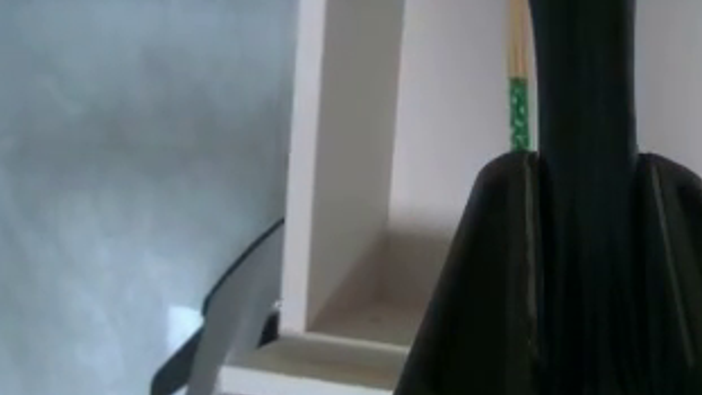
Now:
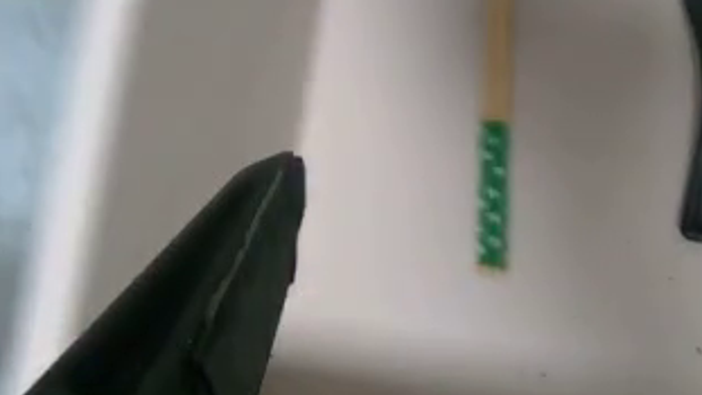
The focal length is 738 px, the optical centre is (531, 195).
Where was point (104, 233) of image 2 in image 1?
[320, 159]
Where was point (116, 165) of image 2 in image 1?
[322, 122]
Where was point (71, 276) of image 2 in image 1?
[307, 182]
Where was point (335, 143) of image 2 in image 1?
[424, 90]
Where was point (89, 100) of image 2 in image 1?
[307, 89]
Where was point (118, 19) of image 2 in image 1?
[318, 43]
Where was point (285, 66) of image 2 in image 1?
[392, 45]
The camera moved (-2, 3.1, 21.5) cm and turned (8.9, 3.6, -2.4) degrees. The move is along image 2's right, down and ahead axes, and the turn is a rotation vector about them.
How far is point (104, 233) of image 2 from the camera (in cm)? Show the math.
Match in image 1: (320, 159)
Lens distortion: small
Corrected for the turn = (320, 159) rotated by (-8.9, -3.6, 2.4) degrees = (267, 264)
Shift in x = 267 - 104 = 163 px
Pixels from centre = 267 - 531 = -264 px
Depth = (focal length * move right - pixels from centre * move ahead) / shift = (738 * (-2) - (-264) * 21.5) / 163 = (-1476 - (-5676)) / 163 = 4200 / 163 = 25.8 cm
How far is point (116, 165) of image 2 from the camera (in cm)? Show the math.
Match in image 1: (322, 122)
Lens distortion: small
Corrected for the turn = (322, 122) rotated by (-8.9, -3.6, 2.4) degrees = (273, 227)
Shift in x = 273 - 116 = 157 px
Pixels from centre = 273 - 531 = -258 px
Depth = (focal length * move right - pixels from centre * move ahead) / shift = (738 * (-2) - (-258) * 21.5) / 157 = (-1476 - (-5547)) / 157 = 4071 / 157 = 25.9 cm
